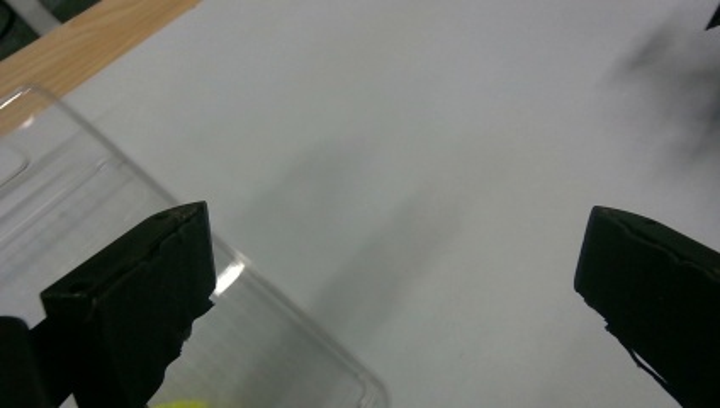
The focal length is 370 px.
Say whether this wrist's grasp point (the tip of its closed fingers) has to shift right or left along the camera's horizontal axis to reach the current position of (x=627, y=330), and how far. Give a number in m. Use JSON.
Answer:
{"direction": "right", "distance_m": 0.045}

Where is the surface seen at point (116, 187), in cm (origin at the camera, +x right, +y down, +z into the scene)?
(-17.3, -1.2, 26.0)

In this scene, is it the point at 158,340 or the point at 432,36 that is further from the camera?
the point at 432,36

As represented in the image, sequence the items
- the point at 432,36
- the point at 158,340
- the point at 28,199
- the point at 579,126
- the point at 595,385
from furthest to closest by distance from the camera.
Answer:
1. the point at 432,36
2. the point at 579,126
3. the point at 28,199
4. the point at 595,385
5. the point at 158,340

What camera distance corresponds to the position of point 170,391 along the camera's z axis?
21.5cm

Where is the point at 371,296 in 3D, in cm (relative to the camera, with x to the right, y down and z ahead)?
(0.7, 6.0, 24.1)

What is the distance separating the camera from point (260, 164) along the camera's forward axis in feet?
0.896

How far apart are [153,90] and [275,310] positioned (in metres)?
0.202

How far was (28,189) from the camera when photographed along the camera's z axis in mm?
257

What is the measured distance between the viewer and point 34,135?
0.273 metres

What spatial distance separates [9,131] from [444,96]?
0.335 meters

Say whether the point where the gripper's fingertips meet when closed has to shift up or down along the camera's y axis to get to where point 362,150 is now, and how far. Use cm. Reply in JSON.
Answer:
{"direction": "up", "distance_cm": 4.8}

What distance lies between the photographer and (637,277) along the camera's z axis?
7.2cm

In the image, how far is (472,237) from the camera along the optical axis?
0.259m

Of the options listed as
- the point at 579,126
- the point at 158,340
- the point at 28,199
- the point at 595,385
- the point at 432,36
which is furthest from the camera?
the point at 432,36

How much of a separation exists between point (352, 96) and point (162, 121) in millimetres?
149

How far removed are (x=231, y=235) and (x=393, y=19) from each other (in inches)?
9.31

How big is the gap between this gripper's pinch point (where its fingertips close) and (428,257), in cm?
14.7

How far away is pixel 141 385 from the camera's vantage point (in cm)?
6.2

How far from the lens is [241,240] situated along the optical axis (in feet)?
0.823

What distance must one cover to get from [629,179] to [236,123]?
1.004 feet

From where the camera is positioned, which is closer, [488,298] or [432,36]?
[488,298]

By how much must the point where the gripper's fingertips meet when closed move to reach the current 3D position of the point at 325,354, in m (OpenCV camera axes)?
(-0.031, 0.085, 0.113)

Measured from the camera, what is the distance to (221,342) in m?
0.226

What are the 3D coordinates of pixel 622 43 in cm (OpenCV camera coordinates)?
(23.9, -14.7, 33.3)

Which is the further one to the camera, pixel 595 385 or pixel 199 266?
pixel 595 385

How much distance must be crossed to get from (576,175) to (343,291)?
19.8cm
